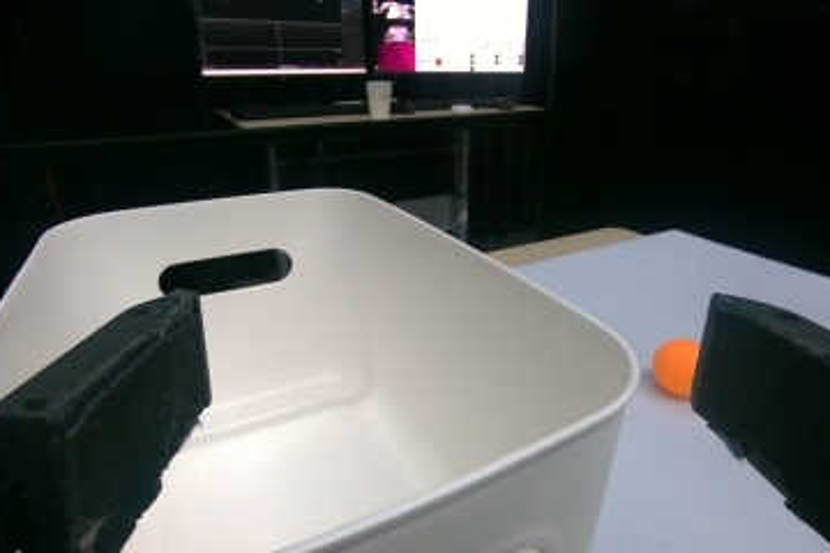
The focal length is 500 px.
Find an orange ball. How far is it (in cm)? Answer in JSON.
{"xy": [676, 358], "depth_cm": 35.7}
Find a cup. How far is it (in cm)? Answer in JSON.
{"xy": [376, 86], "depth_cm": 157.3}
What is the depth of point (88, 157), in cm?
108.7
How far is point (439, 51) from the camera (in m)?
1.784
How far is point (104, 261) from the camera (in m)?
0.291
